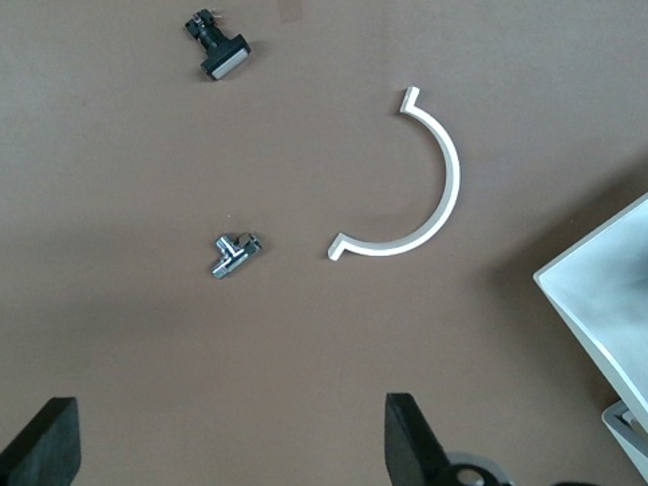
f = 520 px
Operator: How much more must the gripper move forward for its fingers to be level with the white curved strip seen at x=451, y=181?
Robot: Approx. 37.7 cm.
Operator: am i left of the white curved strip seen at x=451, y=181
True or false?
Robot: True.
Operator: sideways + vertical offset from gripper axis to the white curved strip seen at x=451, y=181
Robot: Right by 19.9 cm / up by 6.0 cm.
